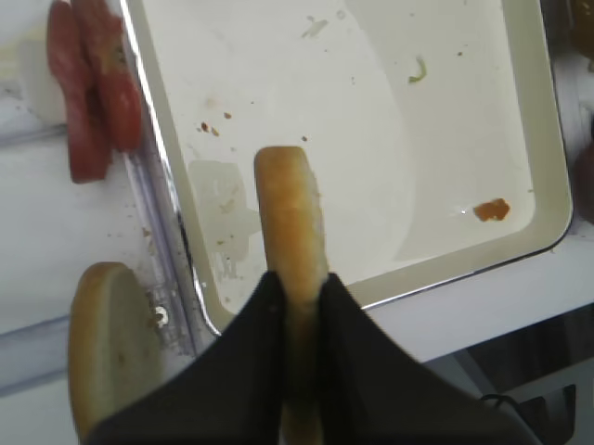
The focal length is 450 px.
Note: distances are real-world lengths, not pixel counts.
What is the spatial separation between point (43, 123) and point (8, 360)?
13.6 cm

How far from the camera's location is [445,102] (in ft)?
1.021

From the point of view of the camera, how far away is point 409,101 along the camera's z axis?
1.002 ft

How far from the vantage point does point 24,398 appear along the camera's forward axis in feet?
0.867

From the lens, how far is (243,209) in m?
0.285

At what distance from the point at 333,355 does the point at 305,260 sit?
0.031 meters

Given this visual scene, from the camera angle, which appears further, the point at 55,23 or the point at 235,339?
the point at 55,23

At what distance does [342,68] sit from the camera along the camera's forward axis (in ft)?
0.963

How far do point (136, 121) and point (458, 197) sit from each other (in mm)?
218

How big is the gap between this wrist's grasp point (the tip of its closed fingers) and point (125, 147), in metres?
0.146

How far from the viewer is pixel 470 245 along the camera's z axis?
32.5 centimetres

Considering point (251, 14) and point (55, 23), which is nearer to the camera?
point (55, 23)

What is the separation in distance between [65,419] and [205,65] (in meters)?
0.226

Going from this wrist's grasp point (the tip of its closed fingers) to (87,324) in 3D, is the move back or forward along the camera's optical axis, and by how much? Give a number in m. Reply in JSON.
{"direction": "forward", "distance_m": 0.064}

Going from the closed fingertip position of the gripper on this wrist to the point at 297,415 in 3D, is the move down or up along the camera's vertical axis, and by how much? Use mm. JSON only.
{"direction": "down", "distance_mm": 22}

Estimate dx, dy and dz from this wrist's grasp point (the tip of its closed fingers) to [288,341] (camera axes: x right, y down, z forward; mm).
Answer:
(-3, 5, -15)

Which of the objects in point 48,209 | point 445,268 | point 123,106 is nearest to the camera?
point 123,106

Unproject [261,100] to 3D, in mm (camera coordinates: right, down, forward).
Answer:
(-23, -63, 283)

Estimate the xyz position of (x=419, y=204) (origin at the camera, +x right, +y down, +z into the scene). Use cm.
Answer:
(8.3, 0.2, 31.3)

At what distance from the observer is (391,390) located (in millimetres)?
65

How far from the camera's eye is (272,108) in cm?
28.5

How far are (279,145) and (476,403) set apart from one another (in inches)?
9.51

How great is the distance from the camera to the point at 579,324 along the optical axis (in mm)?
366

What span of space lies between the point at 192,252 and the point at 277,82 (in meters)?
0.118

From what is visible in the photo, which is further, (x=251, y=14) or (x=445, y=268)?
(x=445, y=268)

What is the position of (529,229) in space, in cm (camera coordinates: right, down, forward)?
(16.7, 2.1, 33.2)

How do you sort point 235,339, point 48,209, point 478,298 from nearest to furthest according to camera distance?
point 235,339 → point 48,209 → point 478,298
